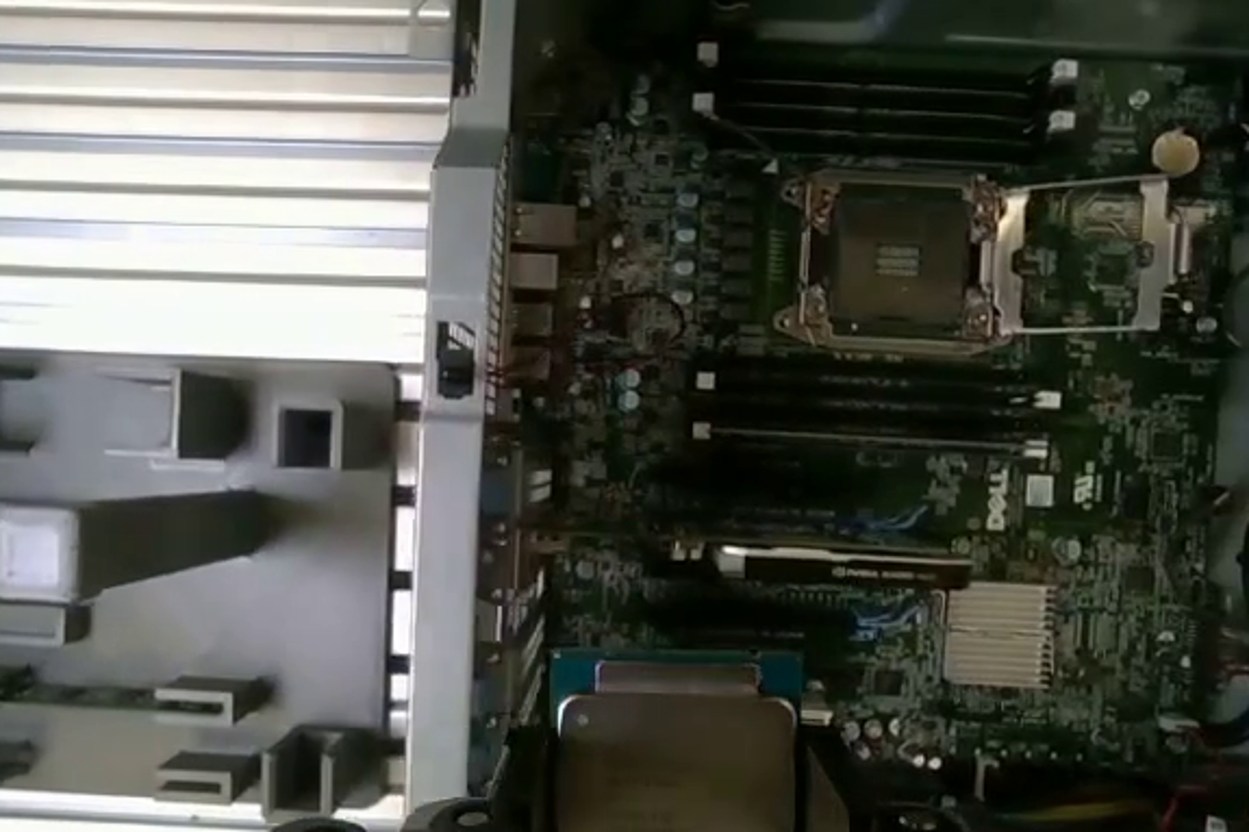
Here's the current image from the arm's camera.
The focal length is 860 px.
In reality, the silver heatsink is 4.8 cm wide.
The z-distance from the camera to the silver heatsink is 36.7 cm.
